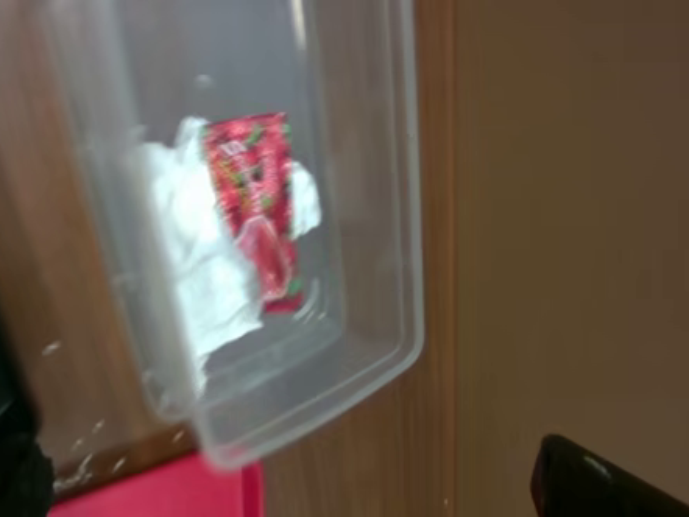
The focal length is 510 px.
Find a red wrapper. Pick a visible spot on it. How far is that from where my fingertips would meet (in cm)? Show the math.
Where the fingertips would meet: at (287, 460), depth ≈ 9.5 cm
Red wrapper: at (245, 142), depth ≈ 32.3 cm
Forward = object depth − fingertip depth = 32.3 − 9.5 = 22.8 cm
Right of the fingertips ≈ -2.9 cm
Down from the fingertips ≈ -12.3 cm
Straight-line distance = √(forward² + right² + down²) = √(22.8² + (-2.9)² + (-12.3)²) = 26.1 cm
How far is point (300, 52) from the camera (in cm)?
37.6
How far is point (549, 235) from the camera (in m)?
0.465
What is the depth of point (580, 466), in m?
0.080
